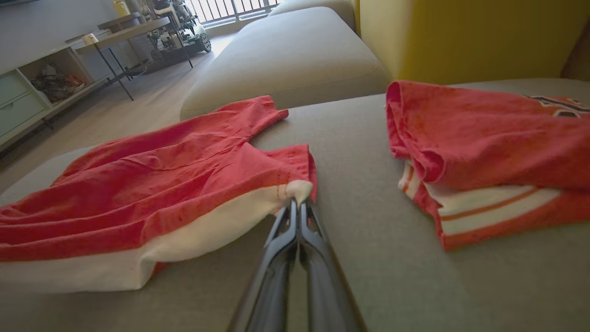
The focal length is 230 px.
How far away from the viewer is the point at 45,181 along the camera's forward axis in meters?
0.303

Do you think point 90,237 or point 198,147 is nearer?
point 90,237

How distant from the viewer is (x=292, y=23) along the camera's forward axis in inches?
39.64

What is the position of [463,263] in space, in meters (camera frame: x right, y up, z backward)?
(0.112, -0.052, -0.148)

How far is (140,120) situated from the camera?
5.134 feet

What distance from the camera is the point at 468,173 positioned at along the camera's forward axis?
15.8 cm

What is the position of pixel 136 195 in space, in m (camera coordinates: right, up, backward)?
(-0.166, -0.011, -0.235)

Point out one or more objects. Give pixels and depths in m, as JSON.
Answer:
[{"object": "garment", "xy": [151, 184], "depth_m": 0.245}, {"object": "yellow cushion", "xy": [465, 36], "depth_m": 0.402}]

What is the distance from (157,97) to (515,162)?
2.219m

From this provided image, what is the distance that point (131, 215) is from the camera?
0.208 m

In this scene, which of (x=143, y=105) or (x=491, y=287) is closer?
(x=491, y=287)

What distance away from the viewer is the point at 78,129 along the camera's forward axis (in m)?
1.699

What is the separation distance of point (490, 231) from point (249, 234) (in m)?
0.177

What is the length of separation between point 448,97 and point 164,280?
321 millimetres

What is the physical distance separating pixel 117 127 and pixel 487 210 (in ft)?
6.640

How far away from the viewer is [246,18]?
3.291 m

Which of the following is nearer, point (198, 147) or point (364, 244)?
point (364, 244)

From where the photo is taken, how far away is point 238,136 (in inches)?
11.44
